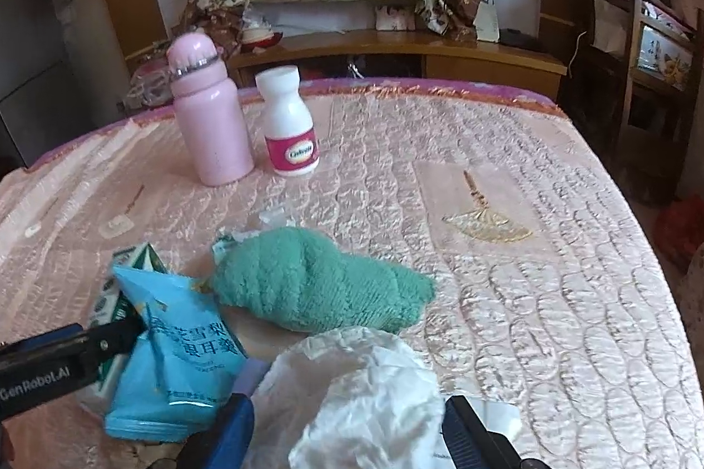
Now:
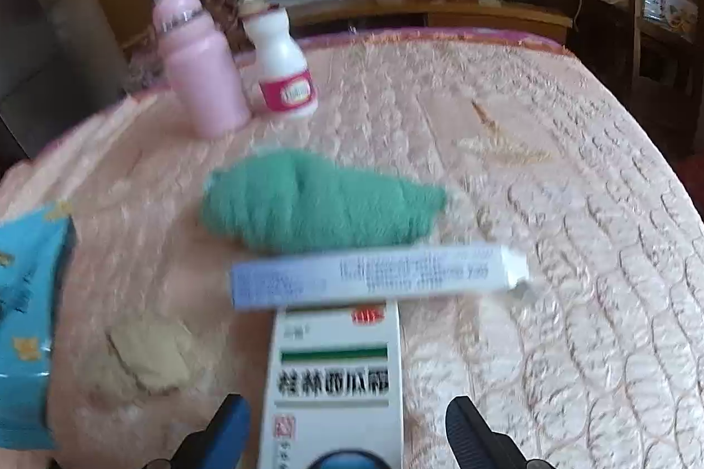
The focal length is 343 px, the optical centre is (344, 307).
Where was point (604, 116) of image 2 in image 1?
[588, 186]
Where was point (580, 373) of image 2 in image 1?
[538, 441]
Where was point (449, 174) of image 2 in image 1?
[437, 252]
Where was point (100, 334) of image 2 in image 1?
hidden
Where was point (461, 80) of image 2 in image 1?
[455, 145]
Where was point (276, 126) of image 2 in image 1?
[278, 182]
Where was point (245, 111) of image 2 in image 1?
[249, 162]
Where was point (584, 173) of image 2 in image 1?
[561, 251]
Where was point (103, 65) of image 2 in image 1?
[104, 74]
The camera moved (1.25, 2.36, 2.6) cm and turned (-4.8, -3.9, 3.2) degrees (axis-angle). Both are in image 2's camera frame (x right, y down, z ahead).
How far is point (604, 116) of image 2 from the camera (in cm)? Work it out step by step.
Match in image 1: (588, 186)
Lens distortion: too large to triangulate
Estimated depth: about 22.6 cm
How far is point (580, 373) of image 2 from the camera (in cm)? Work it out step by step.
Match in image 1: (538, 441)
Lens distortion: too large to triangulate
Estimated depth: about 12.5 cm
